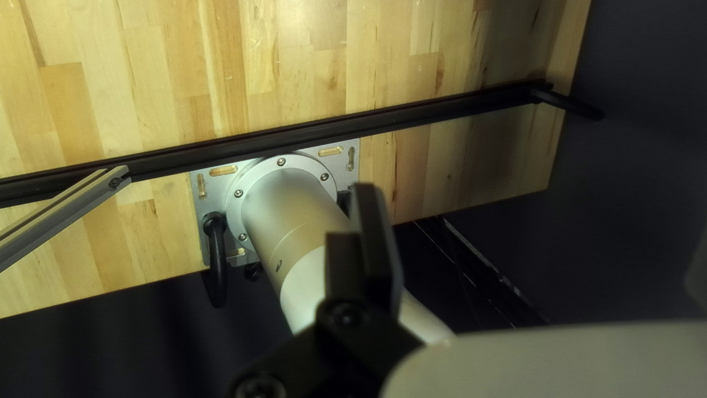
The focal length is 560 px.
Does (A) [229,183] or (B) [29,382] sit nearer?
(A) [229,183]

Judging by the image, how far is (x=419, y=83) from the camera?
61.9 centimetres

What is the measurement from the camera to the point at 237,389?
9.0 cm

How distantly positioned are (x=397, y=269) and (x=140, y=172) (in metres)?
0.462

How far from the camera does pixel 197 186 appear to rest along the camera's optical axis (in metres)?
0.562

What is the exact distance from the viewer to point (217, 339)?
80.5 centimetres

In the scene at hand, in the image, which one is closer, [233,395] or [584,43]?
[233,395]

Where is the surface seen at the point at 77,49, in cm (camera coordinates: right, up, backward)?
(-23.3, 12.6, -45.8)

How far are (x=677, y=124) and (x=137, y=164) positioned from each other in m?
0.546

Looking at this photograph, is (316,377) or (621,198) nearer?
(316,377)

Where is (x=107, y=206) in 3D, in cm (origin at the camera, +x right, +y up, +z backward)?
(-24.4, -0.7, -53.5)

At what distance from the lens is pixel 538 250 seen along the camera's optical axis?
81.7 cm

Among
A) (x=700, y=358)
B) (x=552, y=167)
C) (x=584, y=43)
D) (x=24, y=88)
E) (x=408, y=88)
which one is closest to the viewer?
(x=700, y=358)

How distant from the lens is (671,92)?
614 millimetres

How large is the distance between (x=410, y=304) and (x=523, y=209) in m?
0.490

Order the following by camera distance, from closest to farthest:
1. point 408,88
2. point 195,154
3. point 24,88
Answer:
point 24,88 → point 195,154 → point 408,88

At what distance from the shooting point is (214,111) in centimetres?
53.7

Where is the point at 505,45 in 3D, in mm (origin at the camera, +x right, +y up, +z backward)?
(165, 169, -641)

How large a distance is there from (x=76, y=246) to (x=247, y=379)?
0.522 meters

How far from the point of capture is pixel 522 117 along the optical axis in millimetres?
704

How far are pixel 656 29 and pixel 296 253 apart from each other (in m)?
0.446

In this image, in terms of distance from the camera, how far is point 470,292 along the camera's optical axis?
0.916 metres
